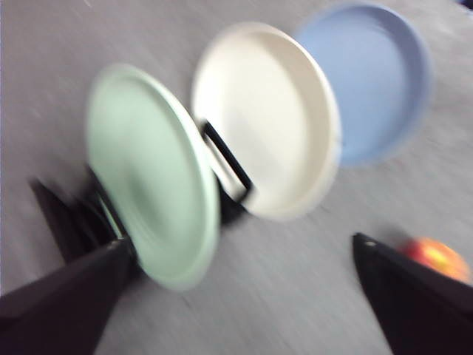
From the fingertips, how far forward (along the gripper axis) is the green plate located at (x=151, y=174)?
About 184 mm
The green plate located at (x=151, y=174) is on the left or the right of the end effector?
Left
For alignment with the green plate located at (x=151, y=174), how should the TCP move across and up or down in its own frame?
85 mm to the left and 36 mm down
